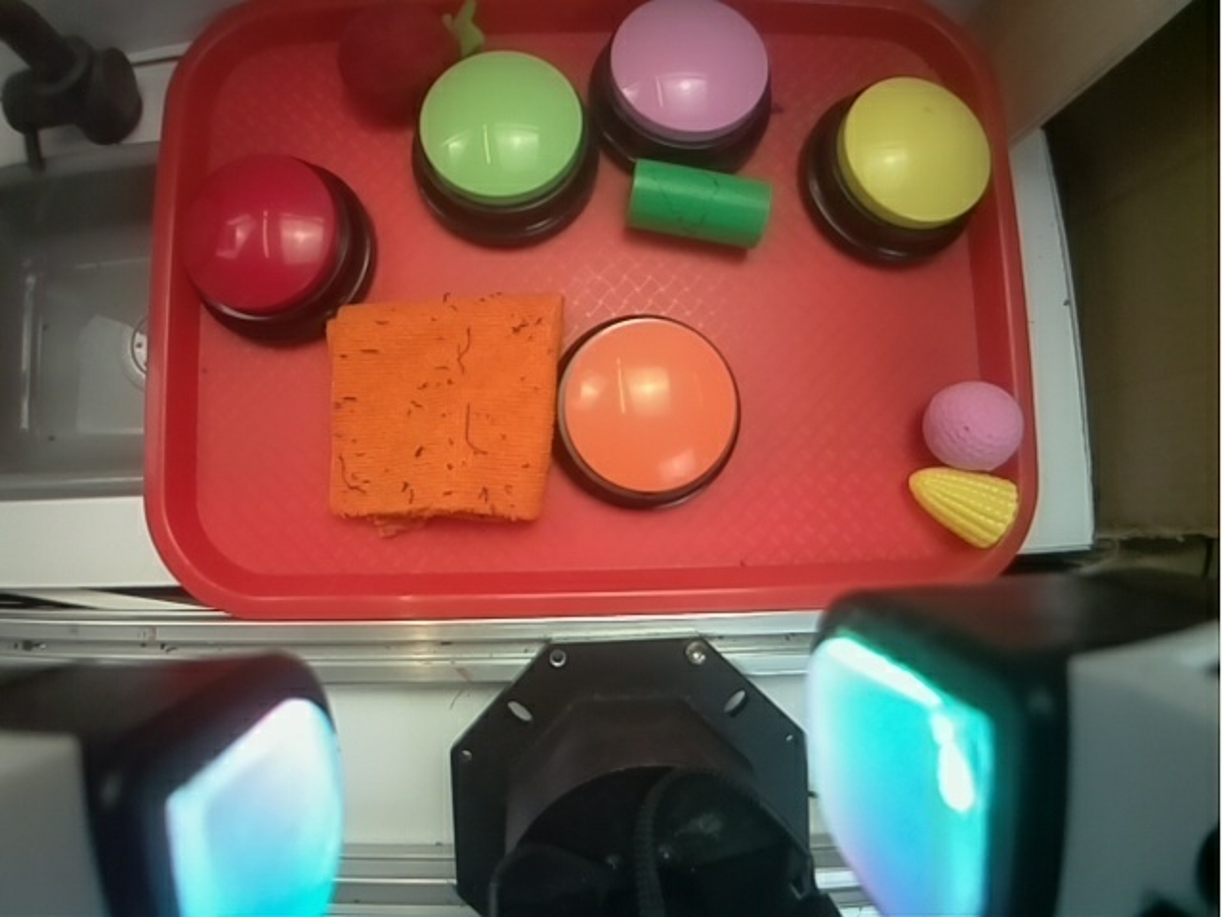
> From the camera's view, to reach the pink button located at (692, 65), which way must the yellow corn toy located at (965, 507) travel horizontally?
left
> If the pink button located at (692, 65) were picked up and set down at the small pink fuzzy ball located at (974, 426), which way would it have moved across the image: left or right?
right
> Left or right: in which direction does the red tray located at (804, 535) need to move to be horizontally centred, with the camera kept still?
left
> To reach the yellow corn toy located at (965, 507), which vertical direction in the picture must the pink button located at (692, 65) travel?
down
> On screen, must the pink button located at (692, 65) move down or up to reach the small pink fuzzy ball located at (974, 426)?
down
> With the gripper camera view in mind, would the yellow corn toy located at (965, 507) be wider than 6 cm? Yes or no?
No
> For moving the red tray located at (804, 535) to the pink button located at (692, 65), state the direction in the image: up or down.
up
